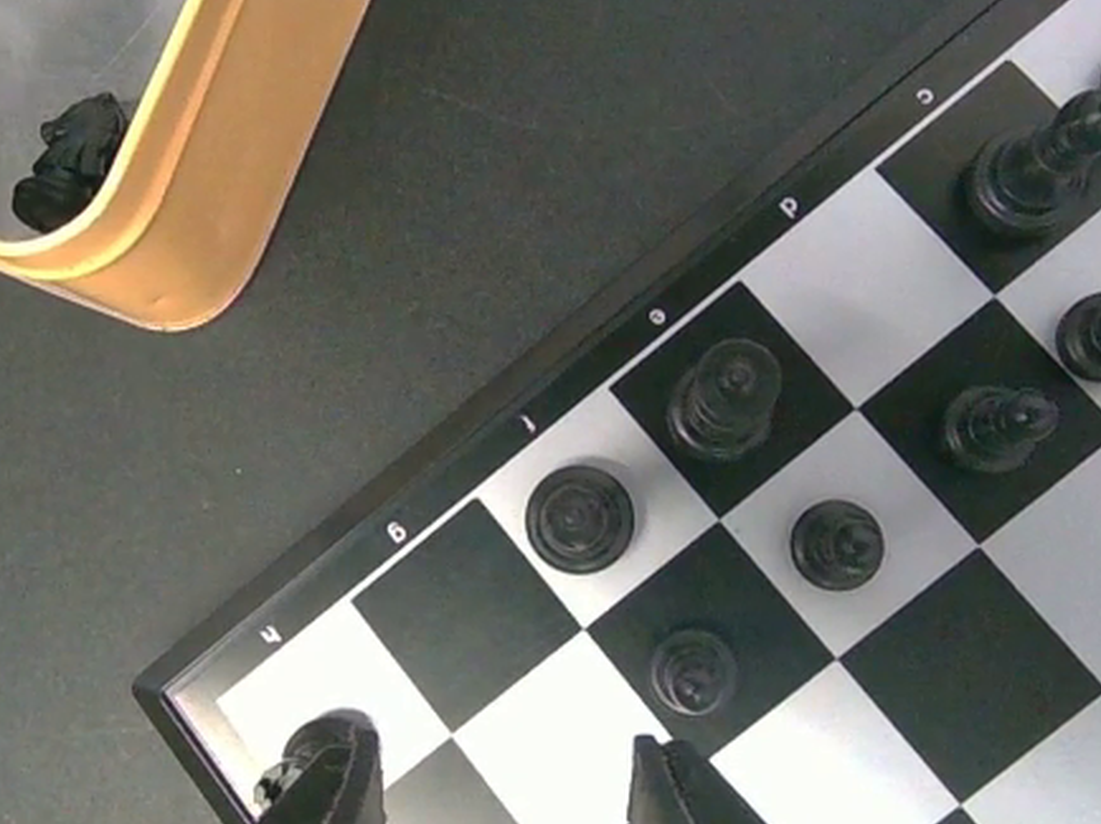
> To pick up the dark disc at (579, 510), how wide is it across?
About 1.9cm
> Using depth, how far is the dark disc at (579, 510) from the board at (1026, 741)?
About 8.5cm
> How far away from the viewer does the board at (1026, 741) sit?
About 16.8cm
